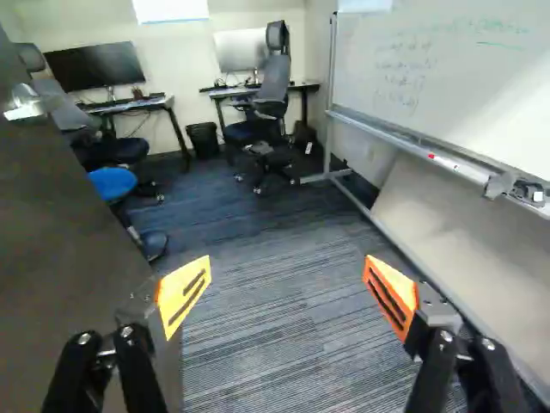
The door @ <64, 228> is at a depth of 0.46 m.
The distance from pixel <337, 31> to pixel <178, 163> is 2.22 m.
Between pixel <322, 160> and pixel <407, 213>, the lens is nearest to pixel <407, 213>.
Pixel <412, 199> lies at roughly 1.21 m from the camera.
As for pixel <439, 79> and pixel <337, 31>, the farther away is pixel <337, 31>.
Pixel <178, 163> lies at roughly 2.65 m from the camera.
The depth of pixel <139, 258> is 0.79 m.
